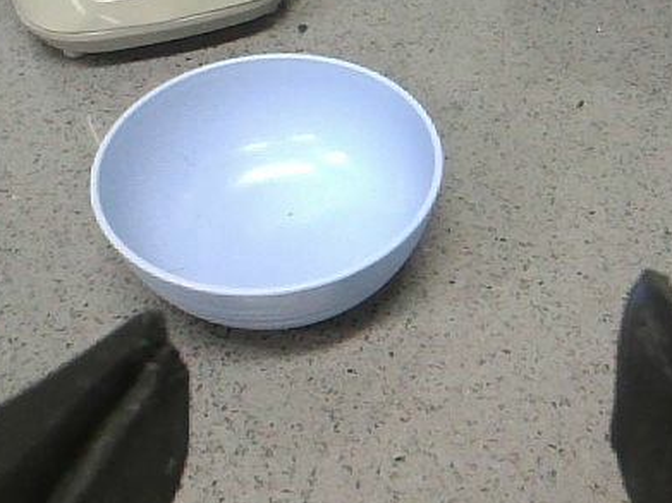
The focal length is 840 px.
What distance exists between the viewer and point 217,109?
1.230 feet

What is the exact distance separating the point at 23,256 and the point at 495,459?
0.217m

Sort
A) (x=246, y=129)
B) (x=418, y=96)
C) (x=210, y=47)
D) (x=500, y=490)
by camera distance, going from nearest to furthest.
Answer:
(x=500, y=490) < (x=246, y=129) < (x=418, y=96) < (x=210, y=47)

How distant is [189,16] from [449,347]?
23.2 centimetres

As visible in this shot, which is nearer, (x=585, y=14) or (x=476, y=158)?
(x=476, y=158)

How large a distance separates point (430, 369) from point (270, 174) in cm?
11.9

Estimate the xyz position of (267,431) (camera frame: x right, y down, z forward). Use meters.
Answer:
(-0.024, 0.065, 0.316)

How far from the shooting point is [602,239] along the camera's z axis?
0.364m

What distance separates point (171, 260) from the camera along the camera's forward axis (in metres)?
0.353

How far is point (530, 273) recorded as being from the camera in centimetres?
35.5

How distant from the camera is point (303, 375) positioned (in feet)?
1.086

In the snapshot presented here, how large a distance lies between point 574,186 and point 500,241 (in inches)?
1.98

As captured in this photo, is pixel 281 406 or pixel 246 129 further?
pixel 246 129

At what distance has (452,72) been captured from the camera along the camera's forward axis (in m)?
0.447

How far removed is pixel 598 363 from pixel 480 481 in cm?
6.9

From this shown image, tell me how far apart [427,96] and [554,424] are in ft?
0.637

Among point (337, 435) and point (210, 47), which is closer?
point (337, 435)

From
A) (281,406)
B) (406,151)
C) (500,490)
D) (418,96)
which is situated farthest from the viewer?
(418,96)

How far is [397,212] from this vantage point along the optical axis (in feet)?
1.160

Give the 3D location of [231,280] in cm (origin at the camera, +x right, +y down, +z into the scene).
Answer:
(-4.2, 1.2, 35.3)

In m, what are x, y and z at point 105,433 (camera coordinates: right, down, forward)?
(-0.024, 0.019, 0.093)

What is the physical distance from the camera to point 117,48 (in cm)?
45.3

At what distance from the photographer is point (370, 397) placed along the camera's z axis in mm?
322
